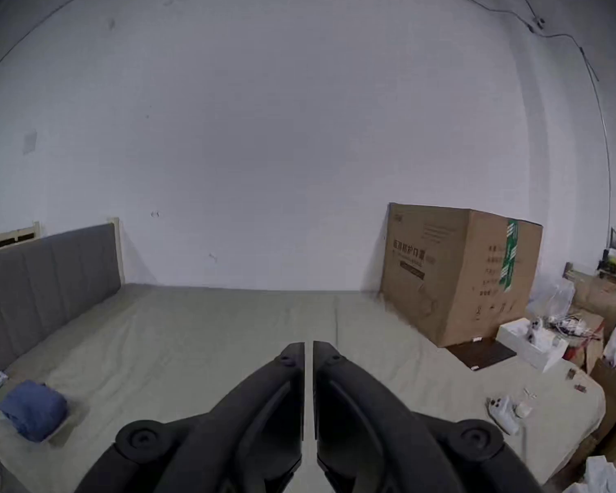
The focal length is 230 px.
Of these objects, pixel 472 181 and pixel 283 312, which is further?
pixel 472 181

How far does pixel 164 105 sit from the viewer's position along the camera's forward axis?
93.3 centimetres

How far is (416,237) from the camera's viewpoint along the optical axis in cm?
92.8

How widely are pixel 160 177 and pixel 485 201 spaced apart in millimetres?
1934

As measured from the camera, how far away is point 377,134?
3.621ft

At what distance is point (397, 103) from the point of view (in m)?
1.073

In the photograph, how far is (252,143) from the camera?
1.045 m

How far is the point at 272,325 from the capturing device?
0.827 metres

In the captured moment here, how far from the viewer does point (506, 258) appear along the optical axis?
65.7 centimetres

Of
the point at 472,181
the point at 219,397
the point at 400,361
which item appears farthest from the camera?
the point at 472,181

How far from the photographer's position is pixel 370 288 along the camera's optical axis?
1.267m

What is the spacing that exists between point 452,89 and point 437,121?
0.984ft

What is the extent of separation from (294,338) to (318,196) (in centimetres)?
68.9

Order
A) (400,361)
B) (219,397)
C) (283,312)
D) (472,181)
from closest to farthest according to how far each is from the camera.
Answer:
1. (219,397)
2. (400,361)
3. (283,312)
4. (472,181)

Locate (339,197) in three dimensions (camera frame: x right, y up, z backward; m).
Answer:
(0.157, 0.250, -1.150)

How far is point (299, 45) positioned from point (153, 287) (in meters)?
1.537

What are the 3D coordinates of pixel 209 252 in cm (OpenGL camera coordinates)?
(-50.4, -3.0, -111.7)

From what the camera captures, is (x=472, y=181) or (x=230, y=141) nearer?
(x=230, y=141)

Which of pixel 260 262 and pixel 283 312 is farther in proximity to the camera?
pixel 260 262

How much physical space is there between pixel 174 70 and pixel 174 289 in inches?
47.63

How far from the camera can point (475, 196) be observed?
1.202m

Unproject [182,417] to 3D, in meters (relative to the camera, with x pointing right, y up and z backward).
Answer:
(-0.274, -0.374, -0.367)

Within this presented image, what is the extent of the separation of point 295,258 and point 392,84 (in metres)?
1.122
